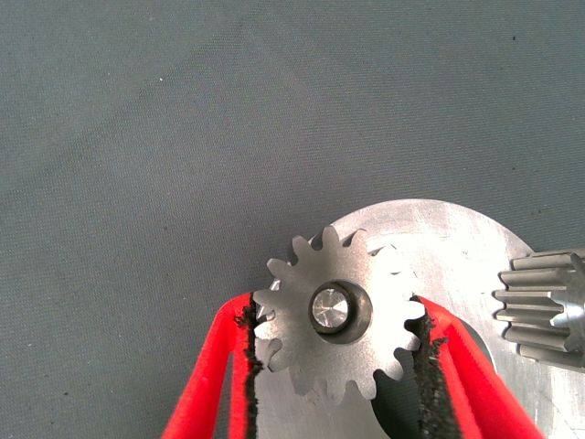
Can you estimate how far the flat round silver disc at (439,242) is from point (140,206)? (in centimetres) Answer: Going straight from point (140,206) to the flat round silver disc at (439,242) covers 11.0cm.
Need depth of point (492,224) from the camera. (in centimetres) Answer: From where the picture was taken, point (492,224) is about 13.8cm away.
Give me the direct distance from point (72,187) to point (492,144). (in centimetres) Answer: As the crow flies, point (72,187) to point (492,144) is 17.1cm.
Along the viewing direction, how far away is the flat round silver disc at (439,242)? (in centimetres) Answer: Judging by eye, the flat round silver disc at (439,242) is 13.4cm from the camera.
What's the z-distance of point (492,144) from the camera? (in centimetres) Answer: Along the camera's viewing axis, point (492,144) is 15.9cm out.
